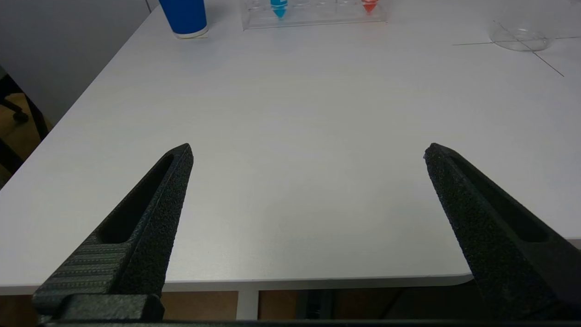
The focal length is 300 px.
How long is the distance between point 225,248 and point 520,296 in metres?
0.19

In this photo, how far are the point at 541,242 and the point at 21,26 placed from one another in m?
0.96

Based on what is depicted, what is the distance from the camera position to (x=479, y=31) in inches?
17.61

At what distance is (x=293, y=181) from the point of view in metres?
0.27

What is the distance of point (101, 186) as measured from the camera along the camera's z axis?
0.899 ft

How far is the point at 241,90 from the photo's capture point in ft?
1.22

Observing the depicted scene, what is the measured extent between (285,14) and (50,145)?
394mm

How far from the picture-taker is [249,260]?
0.21 m

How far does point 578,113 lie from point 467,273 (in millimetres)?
242

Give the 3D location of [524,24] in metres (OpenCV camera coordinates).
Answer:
(0.329, -0.196, 0.418)

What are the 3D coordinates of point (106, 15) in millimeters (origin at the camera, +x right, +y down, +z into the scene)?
(-414, -332, 652)

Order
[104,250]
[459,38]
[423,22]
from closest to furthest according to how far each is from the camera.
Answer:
[104,250] → [459,38] → [423,22]

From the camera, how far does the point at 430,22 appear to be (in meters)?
0.48

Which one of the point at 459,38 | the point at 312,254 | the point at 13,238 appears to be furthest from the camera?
the point at 459,38

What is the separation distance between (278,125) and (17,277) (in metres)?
0.25

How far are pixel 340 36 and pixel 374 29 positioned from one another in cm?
5.8

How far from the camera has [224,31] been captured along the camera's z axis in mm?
505

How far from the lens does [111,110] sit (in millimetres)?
359

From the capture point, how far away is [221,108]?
1.136 ft

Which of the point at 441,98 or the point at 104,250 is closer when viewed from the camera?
the point at 104,250

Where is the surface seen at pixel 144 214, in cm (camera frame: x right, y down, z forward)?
(-4.1, 1.4, 8.3)

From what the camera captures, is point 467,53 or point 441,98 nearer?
point 441,98

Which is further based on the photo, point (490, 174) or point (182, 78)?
point (182, 78)
